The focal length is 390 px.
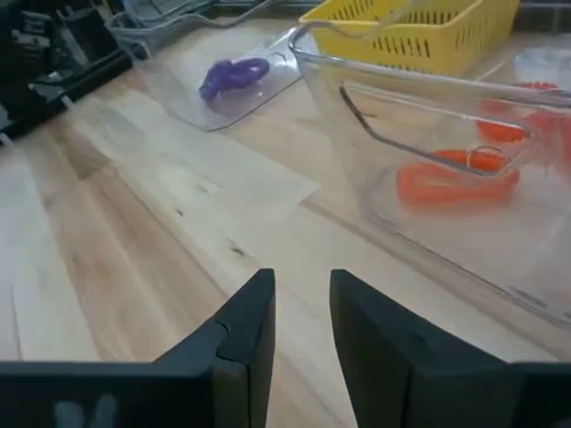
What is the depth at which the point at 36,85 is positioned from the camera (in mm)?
587

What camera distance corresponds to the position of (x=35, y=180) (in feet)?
1.406

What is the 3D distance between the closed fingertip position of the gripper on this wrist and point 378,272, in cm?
10.1

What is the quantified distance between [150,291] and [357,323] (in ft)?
0.624

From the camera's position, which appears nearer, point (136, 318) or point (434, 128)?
point (136, 318)

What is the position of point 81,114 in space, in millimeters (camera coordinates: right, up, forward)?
(-296, 144, 545)

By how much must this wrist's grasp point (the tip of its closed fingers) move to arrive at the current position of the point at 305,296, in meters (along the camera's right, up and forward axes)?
(0.005, -0.024, 0.094)

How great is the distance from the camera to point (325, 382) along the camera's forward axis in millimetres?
169

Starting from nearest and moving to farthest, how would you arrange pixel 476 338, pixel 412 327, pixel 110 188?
1. pixel 412 327
2. pixel 476 338
3. pixel 110 188

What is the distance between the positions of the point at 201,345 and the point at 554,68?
0.319m

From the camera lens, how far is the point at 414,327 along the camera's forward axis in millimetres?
72

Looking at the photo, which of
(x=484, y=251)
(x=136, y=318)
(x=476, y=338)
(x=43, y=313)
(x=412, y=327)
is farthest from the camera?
(x=43, y=313)

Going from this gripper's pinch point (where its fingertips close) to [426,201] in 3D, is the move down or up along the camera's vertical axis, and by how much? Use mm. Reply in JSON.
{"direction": "up", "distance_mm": 26}

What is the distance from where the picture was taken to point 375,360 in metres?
0.074

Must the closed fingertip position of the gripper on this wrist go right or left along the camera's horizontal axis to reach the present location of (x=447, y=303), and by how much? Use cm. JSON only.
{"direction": "right", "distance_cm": 6.8}

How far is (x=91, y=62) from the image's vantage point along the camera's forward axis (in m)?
0.659

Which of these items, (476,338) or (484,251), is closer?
(476,338)

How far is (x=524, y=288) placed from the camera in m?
0.172

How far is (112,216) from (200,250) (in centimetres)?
11.2

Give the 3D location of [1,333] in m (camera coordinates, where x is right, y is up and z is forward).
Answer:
(-0.197, -0.083, 0.256)

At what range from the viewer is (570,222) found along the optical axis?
0.608ft

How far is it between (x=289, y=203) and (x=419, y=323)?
190 mm

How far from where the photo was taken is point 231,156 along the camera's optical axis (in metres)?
0.329

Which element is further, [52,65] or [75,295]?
[52,65]

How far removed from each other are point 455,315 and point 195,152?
0.855 feet

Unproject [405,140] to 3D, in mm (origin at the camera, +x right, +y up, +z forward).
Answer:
(82, 50, 270)

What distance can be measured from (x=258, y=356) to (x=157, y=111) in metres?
0.444
